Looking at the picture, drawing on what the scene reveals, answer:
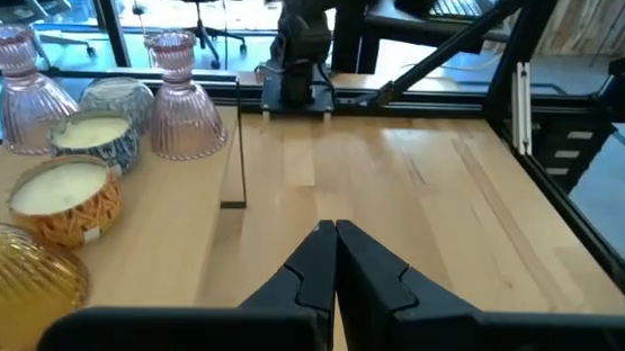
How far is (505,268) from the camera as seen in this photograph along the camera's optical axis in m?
0.42

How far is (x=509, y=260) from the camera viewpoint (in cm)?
43.4

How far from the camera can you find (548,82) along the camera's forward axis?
2.88m

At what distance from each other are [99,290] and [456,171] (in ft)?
1.63

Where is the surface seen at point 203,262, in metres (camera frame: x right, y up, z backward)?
(-0.069, -0.055, -0.227)

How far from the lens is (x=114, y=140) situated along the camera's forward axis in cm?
25.9

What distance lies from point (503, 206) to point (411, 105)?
250mm

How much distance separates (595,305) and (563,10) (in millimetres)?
3536

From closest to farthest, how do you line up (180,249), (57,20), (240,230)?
(180,249) → (240,230) → (57,20)

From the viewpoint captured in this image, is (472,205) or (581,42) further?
(581,42)

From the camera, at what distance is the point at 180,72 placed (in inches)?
11.07

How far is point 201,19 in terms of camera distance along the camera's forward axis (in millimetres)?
2855

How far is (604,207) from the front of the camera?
71.79 inches

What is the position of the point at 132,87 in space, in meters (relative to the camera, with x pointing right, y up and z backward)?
(-0.161, 0.079, -0.318)

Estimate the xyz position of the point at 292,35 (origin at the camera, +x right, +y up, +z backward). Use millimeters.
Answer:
(-32, 215, -557)

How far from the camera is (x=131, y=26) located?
270.0cm

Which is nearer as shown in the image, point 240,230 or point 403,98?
point 240,230

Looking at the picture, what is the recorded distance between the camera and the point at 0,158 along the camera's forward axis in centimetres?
28.9

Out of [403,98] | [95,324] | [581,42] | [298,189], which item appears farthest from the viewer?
[581,42]

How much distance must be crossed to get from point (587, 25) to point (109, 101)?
13.061 ft

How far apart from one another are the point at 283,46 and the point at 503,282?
45.2 centimetres

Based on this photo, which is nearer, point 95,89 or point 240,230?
point 95,89

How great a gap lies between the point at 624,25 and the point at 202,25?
3.55 metres
